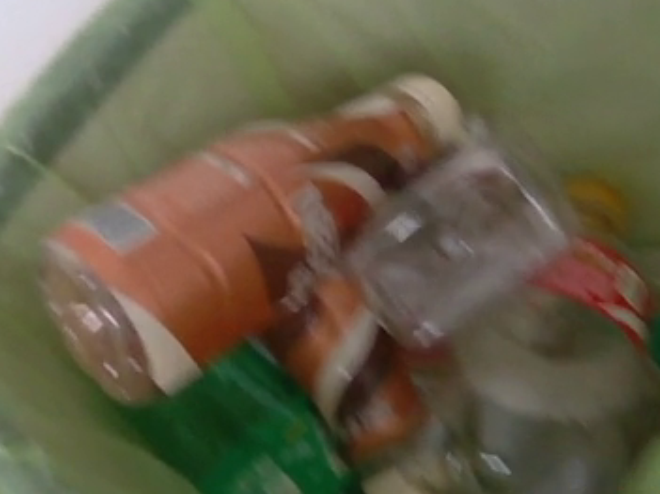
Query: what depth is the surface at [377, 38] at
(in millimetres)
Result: The camera is 324 millimetres from the surface at [377, 38].
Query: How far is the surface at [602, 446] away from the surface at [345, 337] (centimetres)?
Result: Approximately 9 centimetres.
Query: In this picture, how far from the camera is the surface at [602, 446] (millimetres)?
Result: It's roughly 213 millimetres from the lens.
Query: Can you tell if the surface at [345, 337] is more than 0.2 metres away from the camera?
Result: Yes
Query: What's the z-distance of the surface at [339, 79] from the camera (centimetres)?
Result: I'd say 34 centimetres.
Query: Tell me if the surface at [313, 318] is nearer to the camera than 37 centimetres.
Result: Yes
